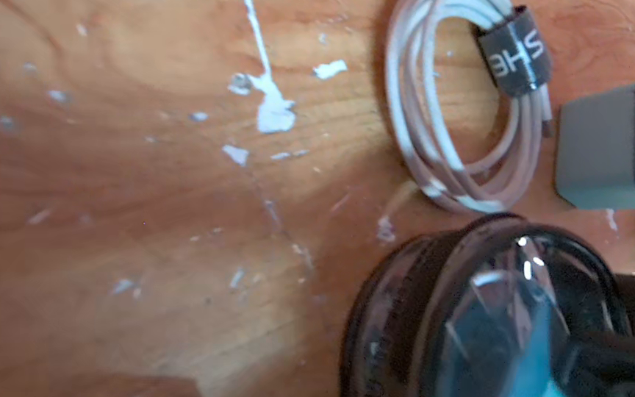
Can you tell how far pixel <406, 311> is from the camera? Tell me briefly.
Looks like 11.0 cm.
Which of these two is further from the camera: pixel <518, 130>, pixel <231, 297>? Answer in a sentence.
Pixel <518, 130> is more distant.
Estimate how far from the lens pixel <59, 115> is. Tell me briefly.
Approximately 9.2 cm.
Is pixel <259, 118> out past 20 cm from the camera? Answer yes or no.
No
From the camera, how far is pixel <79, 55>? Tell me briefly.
About 9.4 cm.
